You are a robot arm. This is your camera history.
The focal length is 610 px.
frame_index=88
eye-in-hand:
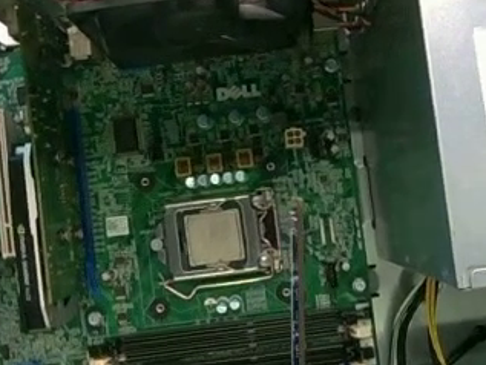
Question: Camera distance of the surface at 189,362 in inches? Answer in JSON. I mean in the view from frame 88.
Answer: {"answer_in": 13.9}

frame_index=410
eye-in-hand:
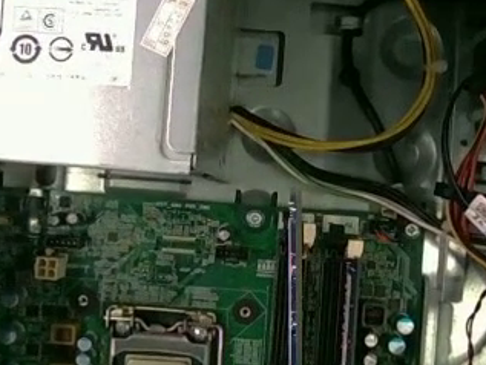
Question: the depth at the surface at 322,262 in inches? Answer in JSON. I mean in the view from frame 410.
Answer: {"answer_in": 10.7}

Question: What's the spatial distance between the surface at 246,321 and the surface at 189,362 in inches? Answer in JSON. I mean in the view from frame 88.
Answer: {"answer_in": 1.6}

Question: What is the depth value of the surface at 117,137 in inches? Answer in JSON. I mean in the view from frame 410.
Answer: {"answer_in": 5.6}

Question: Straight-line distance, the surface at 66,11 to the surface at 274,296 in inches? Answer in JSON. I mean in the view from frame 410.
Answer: {"answer_in": 6.7}

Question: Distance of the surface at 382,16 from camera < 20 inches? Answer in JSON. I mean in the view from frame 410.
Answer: {"answer": true}

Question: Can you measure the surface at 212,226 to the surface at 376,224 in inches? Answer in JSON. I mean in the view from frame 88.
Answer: {"answer_in": 3.9}

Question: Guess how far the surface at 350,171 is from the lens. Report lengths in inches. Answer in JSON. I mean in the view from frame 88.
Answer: {"answer_in": 14.3}

